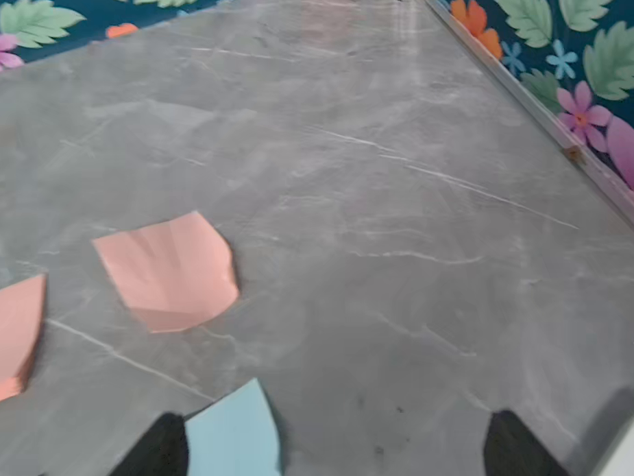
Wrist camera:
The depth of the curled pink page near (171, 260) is 0.308 m.
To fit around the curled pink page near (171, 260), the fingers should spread 0.079 m.
